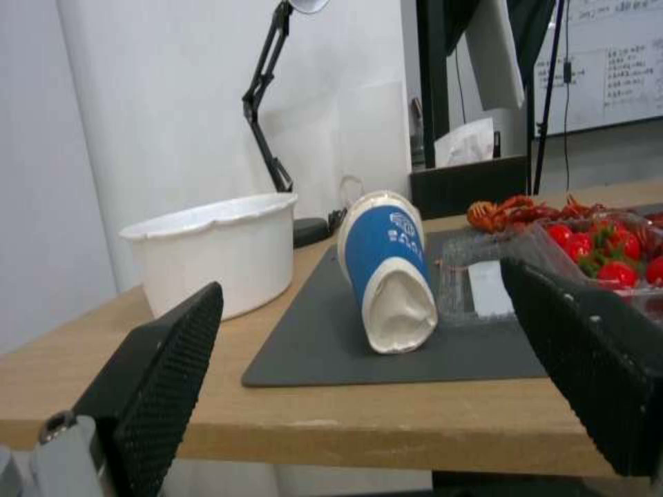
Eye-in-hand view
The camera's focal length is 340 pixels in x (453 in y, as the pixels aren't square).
> From the camera, how far is point x=414, y=455?
0.205 metres.
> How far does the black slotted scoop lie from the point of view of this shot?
Not in the image.
> What's the z-distance of point x=272, y=130 from the camera?
0.880 metres.
